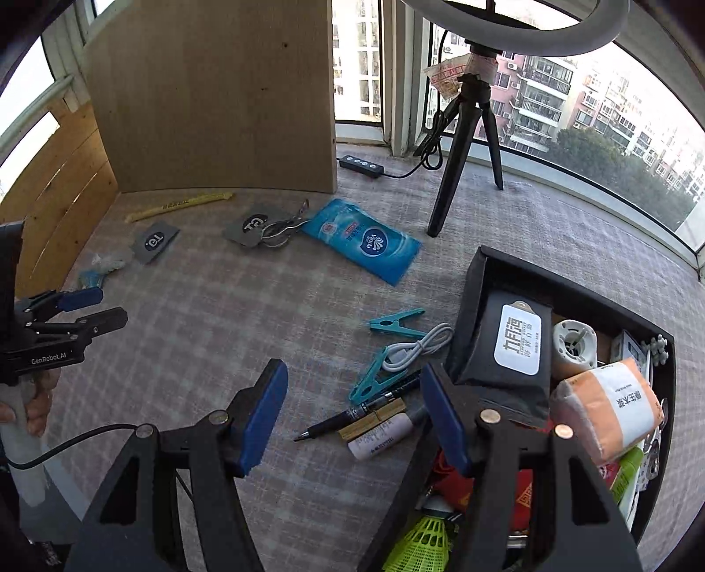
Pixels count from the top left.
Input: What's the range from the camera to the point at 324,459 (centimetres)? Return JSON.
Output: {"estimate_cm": 20.0}
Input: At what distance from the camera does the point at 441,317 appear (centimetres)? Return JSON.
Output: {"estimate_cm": 25.8}
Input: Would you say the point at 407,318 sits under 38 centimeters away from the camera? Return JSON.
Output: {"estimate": true}
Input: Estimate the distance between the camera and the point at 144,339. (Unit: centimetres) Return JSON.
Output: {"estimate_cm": 26.1}
